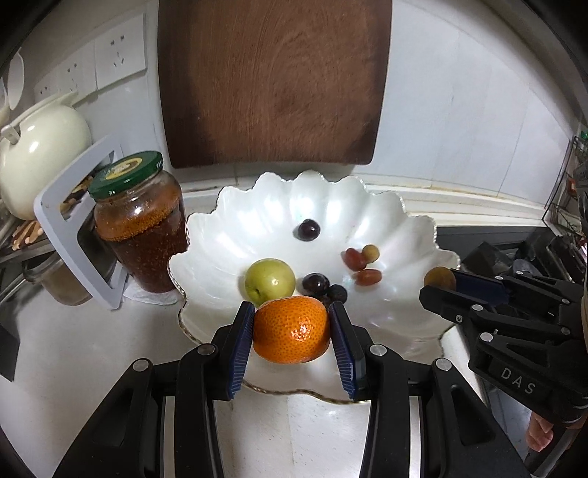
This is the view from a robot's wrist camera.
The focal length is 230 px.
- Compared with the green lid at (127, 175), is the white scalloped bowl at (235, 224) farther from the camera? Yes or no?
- yes
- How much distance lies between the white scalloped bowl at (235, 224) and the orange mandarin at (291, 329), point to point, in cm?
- The distance is about 18.6 cm.
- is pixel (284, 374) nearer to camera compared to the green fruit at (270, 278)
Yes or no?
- yes
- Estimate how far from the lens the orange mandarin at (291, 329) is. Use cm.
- 10.6 cm or so.
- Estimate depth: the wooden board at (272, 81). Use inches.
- Around 7.8 in.
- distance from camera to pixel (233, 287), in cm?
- It's about 23.0 cm away.
